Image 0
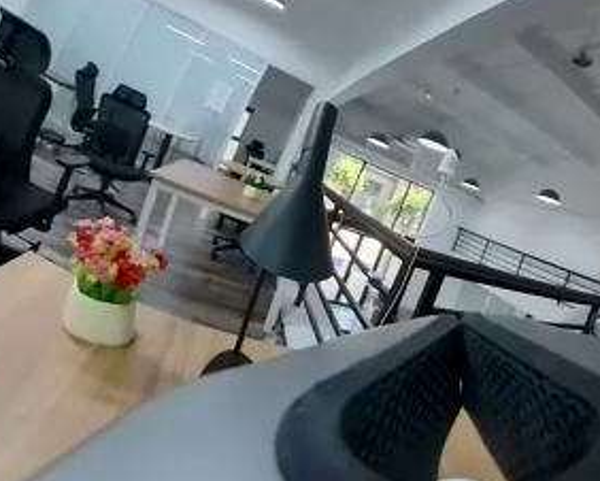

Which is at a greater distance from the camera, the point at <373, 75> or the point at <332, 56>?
point at <332, 56>

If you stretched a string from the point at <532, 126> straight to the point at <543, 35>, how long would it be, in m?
2.80

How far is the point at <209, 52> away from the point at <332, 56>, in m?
2.06

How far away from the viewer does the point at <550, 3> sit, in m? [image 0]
0.75

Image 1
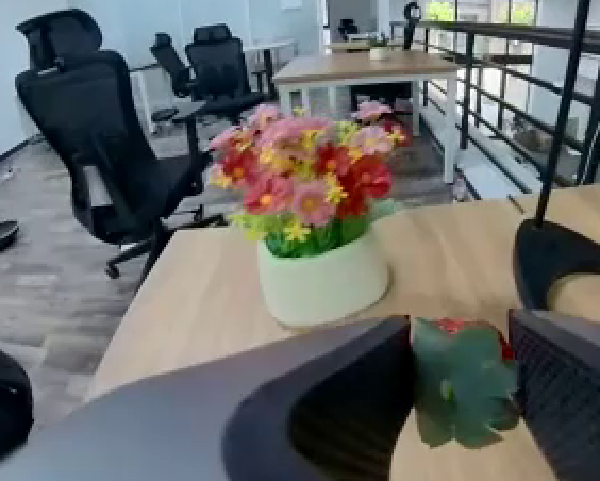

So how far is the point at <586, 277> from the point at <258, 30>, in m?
5.40

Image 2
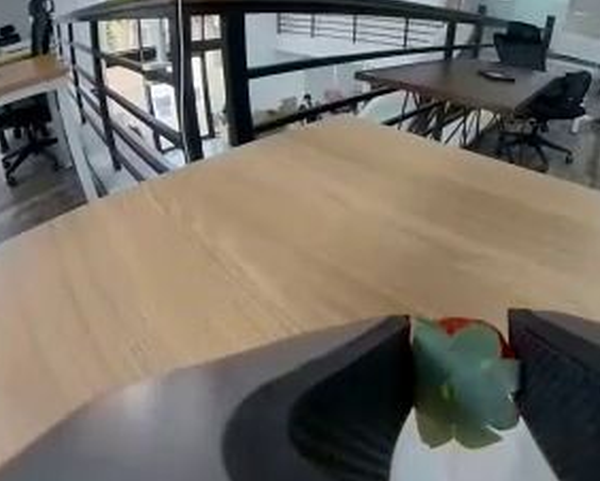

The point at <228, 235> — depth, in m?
0.35

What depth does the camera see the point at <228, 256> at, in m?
0.33

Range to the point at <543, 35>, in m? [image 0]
2.52

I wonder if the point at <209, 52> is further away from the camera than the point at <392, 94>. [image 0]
Nope

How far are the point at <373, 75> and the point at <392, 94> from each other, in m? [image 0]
4.40

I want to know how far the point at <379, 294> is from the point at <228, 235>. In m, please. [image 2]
0.17

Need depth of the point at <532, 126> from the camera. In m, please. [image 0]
4.78

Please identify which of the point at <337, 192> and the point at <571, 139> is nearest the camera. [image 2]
point at <337, 192>

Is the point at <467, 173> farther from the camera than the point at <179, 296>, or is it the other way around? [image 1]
point at <467, 173>

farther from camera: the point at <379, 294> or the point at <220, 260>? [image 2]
point at <220, 260>

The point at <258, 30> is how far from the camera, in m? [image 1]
4.52

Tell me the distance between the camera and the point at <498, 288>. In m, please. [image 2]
0.24

